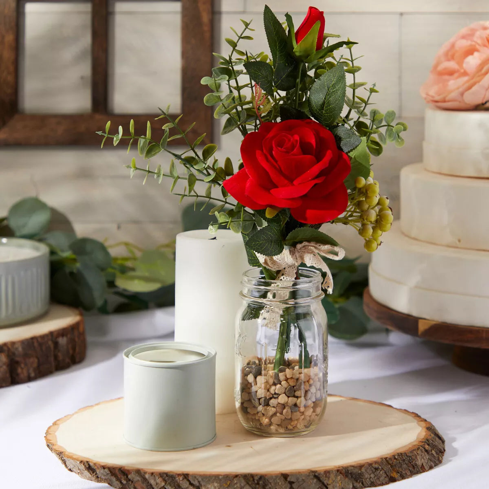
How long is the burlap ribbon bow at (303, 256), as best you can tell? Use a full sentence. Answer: The estimate for the length of the burlap ribbon bow at (303, 256) is 0.068 metres.
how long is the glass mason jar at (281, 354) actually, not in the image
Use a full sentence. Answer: In real life, the glass mason jar at (281, 354) is about 0.131 metres long.
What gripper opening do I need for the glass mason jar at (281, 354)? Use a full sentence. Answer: The estimated width of the glass mason jar at (281, 354) is 0.077 metres.
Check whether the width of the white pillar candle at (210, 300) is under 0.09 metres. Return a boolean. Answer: True
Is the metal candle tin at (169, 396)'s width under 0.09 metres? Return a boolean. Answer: True
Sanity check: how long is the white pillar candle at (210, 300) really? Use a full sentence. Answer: The span of the white pillar candle at (210, 300) along its longest direction is 0.167 metres.
